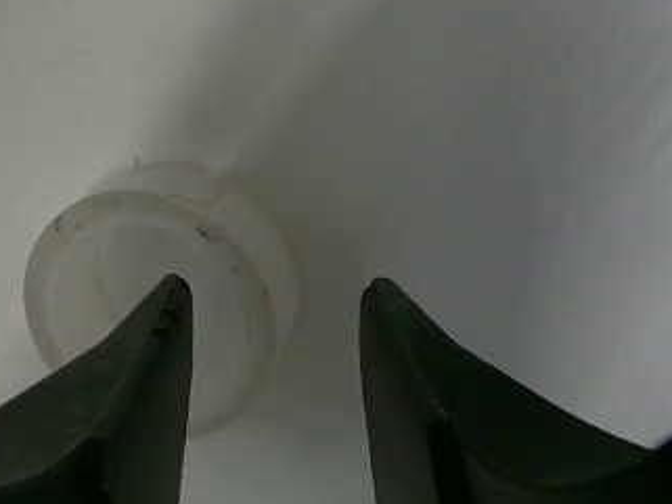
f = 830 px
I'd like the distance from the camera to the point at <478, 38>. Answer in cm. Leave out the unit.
14.4
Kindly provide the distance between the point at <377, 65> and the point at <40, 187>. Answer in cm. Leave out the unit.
7.6
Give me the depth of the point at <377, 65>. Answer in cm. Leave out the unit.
14.8
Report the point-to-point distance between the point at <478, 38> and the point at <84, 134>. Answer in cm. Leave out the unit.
8.0
